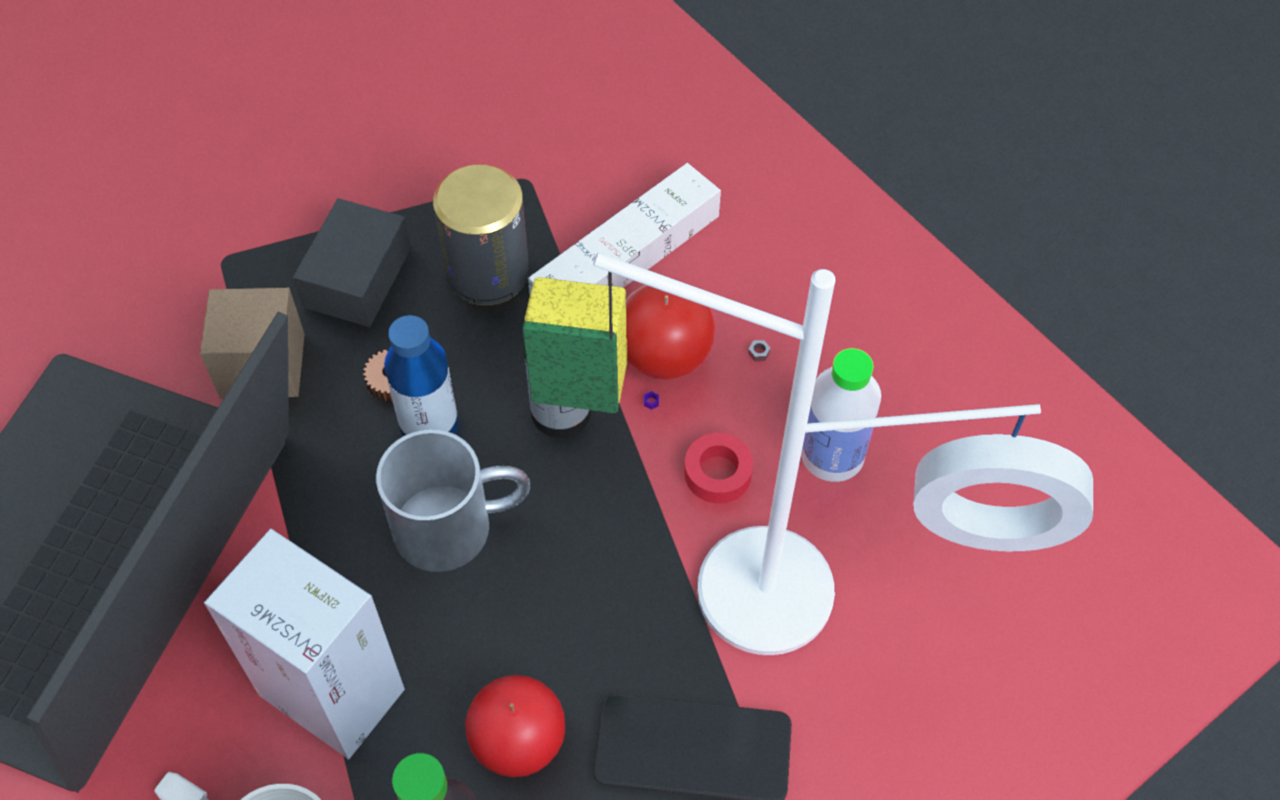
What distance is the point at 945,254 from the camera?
4.492 ft

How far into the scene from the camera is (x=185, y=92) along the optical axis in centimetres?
146.5

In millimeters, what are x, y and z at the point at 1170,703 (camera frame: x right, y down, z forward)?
(402, 230, 1151)

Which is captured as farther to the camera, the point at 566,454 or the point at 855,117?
the point at 855,117

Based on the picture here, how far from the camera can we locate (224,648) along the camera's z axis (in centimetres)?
117.0

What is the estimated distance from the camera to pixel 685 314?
48.96 inches

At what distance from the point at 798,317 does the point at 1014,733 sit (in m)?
0.40

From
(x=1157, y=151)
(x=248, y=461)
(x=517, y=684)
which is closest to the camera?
(x=517, y=684)

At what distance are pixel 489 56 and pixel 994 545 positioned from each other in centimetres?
74.7

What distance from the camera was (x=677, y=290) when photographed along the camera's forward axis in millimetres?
859

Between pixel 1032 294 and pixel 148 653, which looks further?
pixel 1032 294

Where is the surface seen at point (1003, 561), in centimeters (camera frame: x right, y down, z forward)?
(29.0, 12.9, 121.2)

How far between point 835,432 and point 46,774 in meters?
0.64

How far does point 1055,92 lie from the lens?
268.2cm

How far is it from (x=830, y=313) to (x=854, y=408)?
0.634 ft

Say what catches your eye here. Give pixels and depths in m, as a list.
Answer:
- bottle (419, 379): 1.175 m
- box (308, 642): 0.985 m

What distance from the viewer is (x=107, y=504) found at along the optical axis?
3.998 feet

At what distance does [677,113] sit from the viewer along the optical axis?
1.46 m
